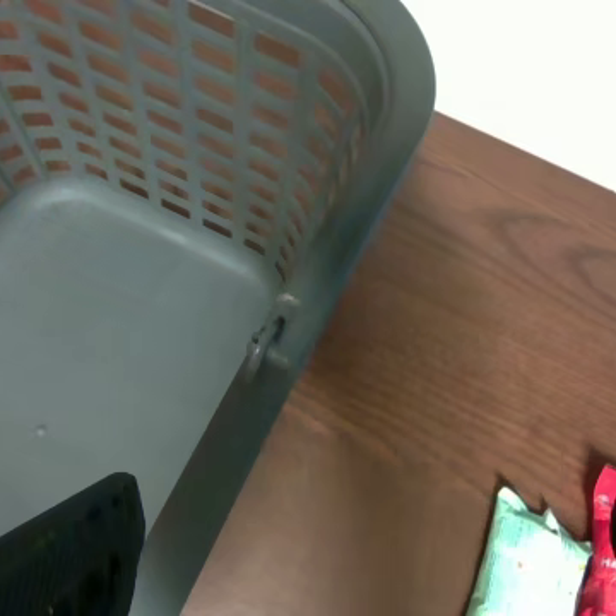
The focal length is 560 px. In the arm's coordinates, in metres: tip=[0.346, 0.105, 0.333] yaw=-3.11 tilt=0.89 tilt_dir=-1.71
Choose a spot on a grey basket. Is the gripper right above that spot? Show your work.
Grey basket: at (173, 137)
Going straight down, the gripper lands at: (272, 540)
Offset right in the image ≈ -0.088 m
Offset up in the image ≈ 0.242 m
Image right, in the arm's axes = (cos(yaw), sin(yaw)) = (cos(-3.11), sin(-3.11)) = (-1.000, -0.032)
Image up, in the arm's axes = (-sin(yaw), cos(yaw)) = (0.032, -1.000)
Move = offset right × image right + offset up × image up = -0.088 × (-1.000, -0.032) + 0.242 × (0.032, -1.000) = (0.096, -0.239) m
Goal = tip + move = (0.346, 0.105) + (0.096, -0.239) = (0.442, -0.134) m
Distance to move = √(0.096² + (-0.239)²) = 0.258 m
Lined up (within 0.02 m)? 0.258 ≥ 0.02, so no
